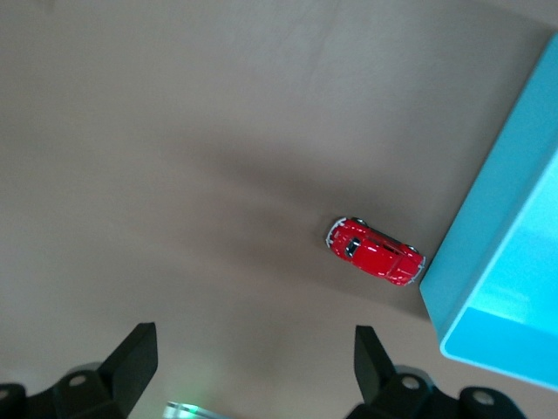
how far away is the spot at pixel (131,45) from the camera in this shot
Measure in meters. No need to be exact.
About 0.34 m.
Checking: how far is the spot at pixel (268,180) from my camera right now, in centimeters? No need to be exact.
About 38 cm.
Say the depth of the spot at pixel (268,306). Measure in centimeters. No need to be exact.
About 43 cm.
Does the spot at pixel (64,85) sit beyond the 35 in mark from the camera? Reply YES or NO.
NO.
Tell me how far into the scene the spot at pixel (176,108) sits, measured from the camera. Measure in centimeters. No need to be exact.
About 36 cm.
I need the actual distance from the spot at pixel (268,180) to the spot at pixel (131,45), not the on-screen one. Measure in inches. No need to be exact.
About 8 in.
